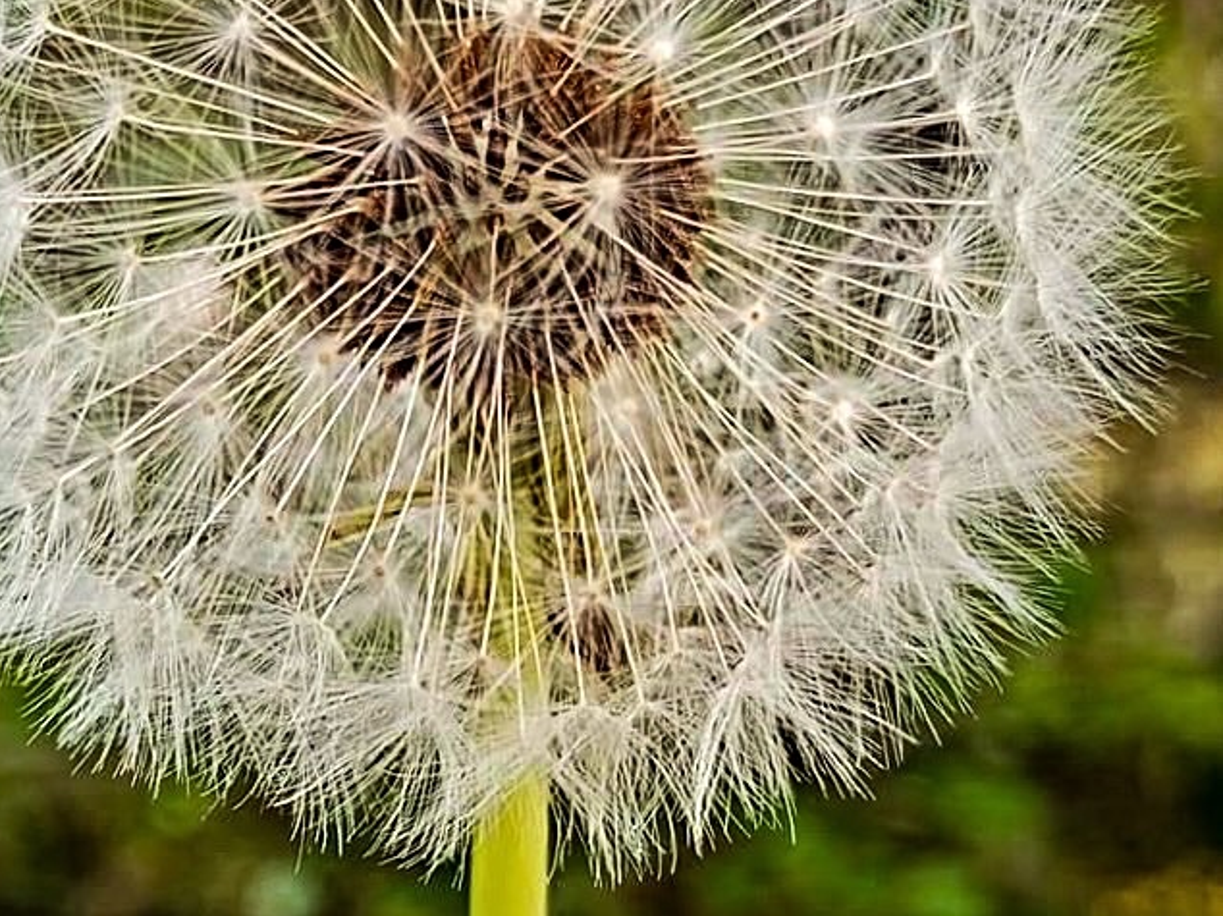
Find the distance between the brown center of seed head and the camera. 9.9cm
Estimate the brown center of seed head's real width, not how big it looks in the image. 1.4cm
